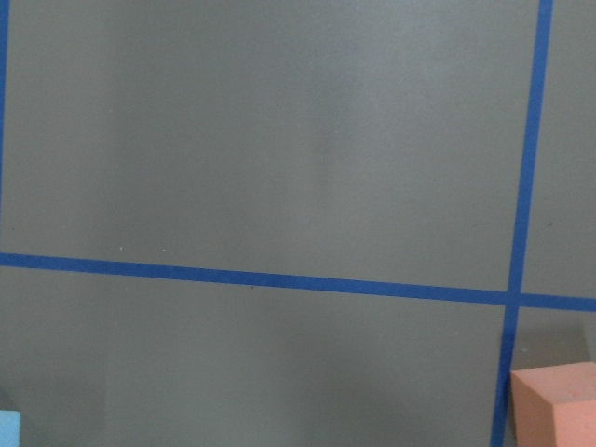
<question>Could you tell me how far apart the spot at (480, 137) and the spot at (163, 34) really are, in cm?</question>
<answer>about 24.4 cm</answer>
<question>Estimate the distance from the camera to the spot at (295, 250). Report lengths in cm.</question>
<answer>about 32.1 cm</answer>
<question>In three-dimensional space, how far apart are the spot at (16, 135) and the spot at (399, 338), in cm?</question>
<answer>about 32.6 cm</answer>
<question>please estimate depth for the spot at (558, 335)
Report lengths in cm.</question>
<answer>about 31.8 cm</answer>
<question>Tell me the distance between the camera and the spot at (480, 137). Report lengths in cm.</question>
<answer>about 31.4 cm</answer>
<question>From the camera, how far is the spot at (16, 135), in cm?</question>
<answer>about 32.3 cm</answer>
